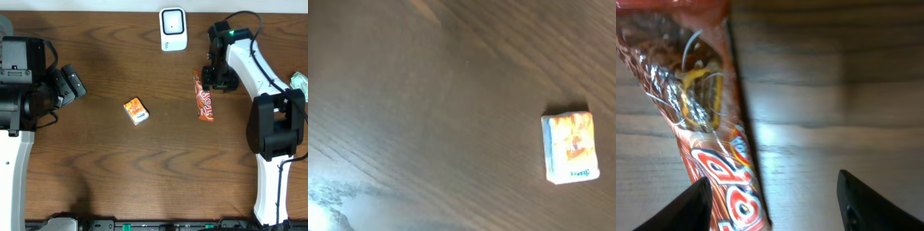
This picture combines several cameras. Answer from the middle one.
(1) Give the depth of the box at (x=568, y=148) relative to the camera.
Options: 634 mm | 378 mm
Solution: 378 mm
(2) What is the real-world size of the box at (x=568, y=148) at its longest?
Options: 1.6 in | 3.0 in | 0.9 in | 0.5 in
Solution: 3.0 in
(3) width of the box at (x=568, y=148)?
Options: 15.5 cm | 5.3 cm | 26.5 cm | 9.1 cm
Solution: 5.3 cm
